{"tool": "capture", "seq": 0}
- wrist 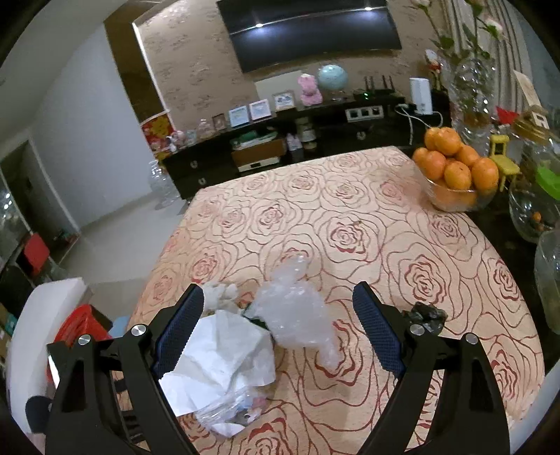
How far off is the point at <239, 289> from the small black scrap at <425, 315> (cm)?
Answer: 25 cm
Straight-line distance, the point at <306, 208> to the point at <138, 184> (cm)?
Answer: 231 cm
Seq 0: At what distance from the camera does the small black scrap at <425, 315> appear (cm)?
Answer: 15 cm
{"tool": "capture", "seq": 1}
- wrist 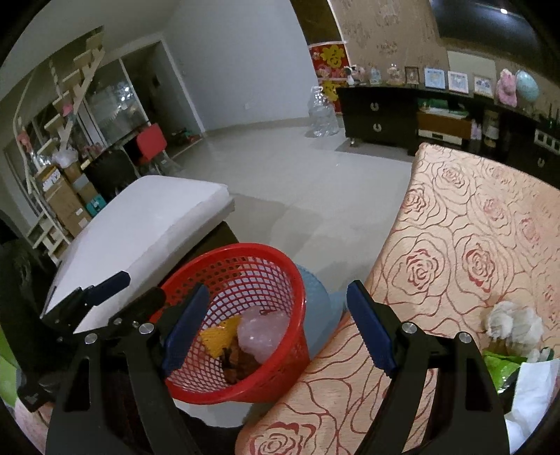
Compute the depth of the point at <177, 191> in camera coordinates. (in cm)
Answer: 59 cm
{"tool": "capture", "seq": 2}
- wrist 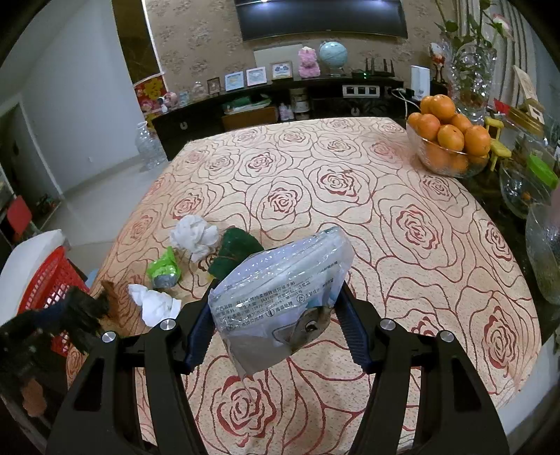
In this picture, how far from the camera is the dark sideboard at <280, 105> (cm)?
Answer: 131 cm
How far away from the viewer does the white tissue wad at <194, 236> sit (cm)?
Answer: 23 cm
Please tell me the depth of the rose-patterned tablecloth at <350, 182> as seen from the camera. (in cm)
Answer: 32 cm
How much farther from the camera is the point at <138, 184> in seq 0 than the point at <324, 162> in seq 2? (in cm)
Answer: 163 cm
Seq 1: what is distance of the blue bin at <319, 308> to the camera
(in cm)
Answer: 37 cm
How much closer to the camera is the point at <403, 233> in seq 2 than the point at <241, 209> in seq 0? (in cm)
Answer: 27 cm
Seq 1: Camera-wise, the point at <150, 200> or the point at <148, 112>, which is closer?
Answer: the point at <150, 200>
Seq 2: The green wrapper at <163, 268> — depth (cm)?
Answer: 23 cm
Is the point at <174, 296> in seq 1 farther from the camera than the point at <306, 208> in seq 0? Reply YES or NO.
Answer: NO
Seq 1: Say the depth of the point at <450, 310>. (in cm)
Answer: 18 cm
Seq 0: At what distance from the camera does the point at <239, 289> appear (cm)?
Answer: 32 cm
